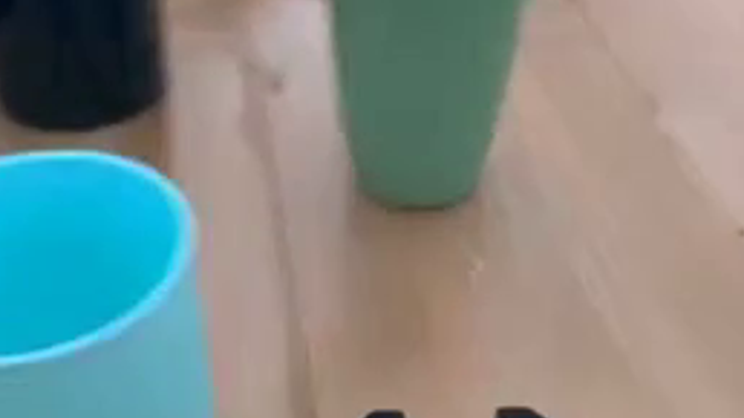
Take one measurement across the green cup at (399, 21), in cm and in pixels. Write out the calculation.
Physical size ≈ 7.2 cm
Edges: (329, 2), (515, 54)
Size in pixels = √((515 − 329)² + (54 − 2)²) = 193 px
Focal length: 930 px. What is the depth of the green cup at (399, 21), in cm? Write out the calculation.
Distance from the camera = focal length × physical size ÷ size in pixels = 930 × 7.2 ÷ 193 = 34.7 cm
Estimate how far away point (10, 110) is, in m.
0.443
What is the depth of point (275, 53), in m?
0.498
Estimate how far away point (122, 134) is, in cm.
44.1
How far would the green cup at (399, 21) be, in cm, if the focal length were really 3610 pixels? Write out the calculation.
Distance from the camera = focal length × physical size ÷ size in pixels = 3610 × 7.2 ÷ 193 = 134.7 cm
